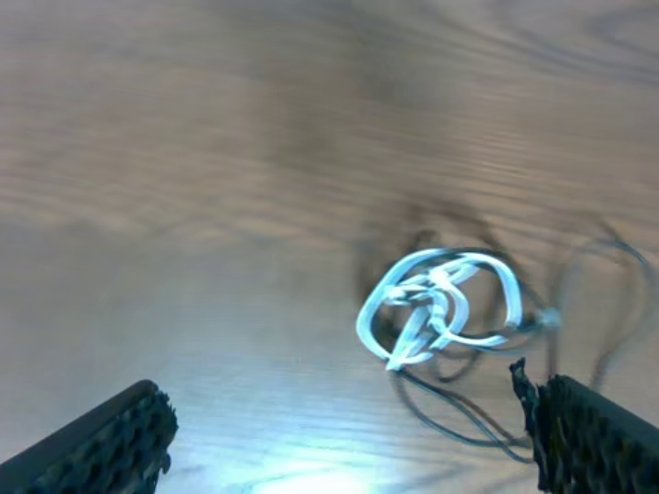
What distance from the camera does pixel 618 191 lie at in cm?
41.8

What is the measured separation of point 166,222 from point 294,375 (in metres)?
0.16

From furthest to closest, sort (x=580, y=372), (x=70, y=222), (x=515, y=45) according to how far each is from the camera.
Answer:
1. (x=515, y=45)
2. (x=580, y=372)
3. (x=70, y=222)

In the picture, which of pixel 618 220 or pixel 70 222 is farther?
pixel 618 220

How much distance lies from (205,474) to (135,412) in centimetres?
31.8

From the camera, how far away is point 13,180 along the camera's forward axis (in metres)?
0.36

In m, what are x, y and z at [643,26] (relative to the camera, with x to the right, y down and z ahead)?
(0.326, -0.229, 0.441)

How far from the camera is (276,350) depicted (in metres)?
0.37

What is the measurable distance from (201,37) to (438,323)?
1.049 feet

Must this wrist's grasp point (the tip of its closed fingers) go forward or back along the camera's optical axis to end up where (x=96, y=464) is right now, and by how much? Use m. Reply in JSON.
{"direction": "back", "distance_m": 0.024}

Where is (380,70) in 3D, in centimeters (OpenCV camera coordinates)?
(4.8, -16.1, 40.5)

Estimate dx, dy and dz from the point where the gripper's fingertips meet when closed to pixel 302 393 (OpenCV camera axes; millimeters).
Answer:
(-26, 87, 274)

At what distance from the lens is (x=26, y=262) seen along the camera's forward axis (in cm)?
35.8

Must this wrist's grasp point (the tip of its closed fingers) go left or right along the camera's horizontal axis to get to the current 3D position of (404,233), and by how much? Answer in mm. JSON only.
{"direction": "right", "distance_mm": 62}

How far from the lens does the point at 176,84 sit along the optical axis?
384 mm

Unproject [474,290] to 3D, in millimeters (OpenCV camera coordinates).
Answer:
(130, 39, 392)

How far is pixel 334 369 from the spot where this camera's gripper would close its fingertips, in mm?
287

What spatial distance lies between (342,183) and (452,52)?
16.7 centimetres

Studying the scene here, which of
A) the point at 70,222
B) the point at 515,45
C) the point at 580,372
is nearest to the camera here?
the point at 70,222

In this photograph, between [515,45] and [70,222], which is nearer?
[70,222]

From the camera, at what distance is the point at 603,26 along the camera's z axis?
0.43 m

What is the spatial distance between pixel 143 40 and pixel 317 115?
0.16 meters

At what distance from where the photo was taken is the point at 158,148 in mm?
377

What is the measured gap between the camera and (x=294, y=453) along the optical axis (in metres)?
0.36

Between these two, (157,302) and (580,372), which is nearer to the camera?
(157,302)

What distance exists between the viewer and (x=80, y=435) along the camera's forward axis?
0.225ft

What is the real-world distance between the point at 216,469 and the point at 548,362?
0.30 metres
